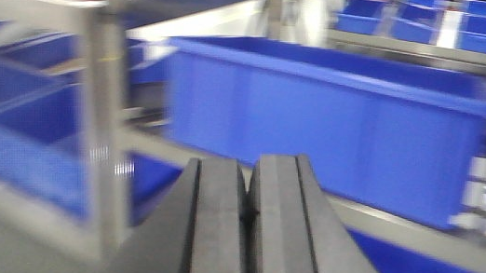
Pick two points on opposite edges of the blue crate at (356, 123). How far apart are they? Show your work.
Actual size ≈ 44.5 cm
Endpoints: (170, 70), (472, 156)
Apparent size = √((472 - 170)² + (156 - 70)²) = 314 px
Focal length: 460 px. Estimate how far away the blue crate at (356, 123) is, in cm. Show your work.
Distance = focal length × actual size / apparent size = 460 × 44.5 / 314 = 65.2 cm
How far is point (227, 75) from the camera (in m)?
0.693
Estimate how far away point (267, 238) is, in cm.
8.3
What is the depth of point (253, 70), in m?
0.669
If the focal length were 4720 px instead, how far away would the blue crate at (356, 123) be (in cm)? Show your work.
Distance = focal length × actual size / apparent size = 4720 × 44.5 / 314 = 668.9 cm
